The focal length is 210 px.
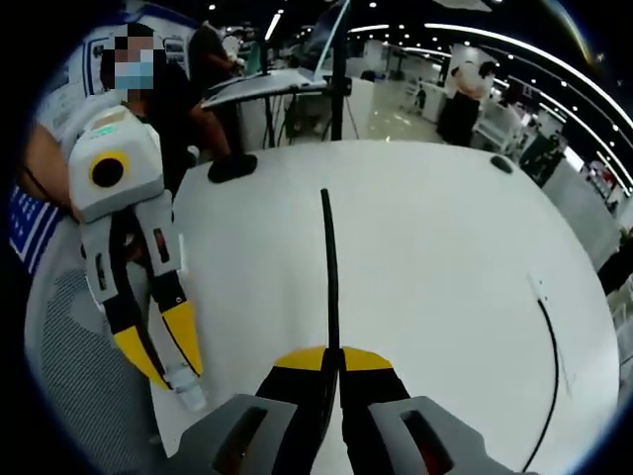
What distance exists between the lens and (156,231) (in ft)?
0.355

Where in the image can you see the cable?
(332, 257)

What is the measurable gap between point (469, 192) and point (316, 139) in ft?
6.399

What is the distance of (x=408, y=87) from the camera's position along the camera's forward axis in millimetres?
3343

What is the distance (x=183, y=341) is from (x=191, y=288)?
0.456ft

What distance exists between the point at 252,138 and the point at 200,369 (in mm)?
1653

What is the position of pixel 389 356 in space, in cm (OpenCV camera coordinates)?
(6.3, 11.0, 18.1)

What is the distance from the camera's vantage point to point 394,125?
107.87 inches

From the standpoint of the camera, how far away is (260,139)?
1427 millimetres

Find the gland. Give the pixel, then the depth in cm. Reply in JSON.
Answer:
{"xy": [189, 397], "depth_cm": 8.0}

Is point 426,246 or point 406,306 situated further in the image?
point 426,246

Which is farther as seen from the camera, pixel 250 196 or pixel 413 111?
pixel 413 111

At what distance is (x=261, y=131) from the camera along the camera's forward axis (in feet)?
4.512

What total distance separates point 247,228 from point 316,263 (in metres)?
0.112

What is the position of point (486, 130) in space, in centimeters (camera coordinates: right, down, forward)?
(197.3, -142.8, 170.5)

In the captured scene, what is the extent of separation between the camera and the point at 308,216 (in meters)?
0.293

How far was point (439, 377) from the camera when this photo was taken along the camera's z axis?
163 millimetres

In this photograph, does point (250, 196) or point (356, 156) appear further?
point (356, 156)

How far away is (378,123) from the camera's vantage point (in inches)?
107.90
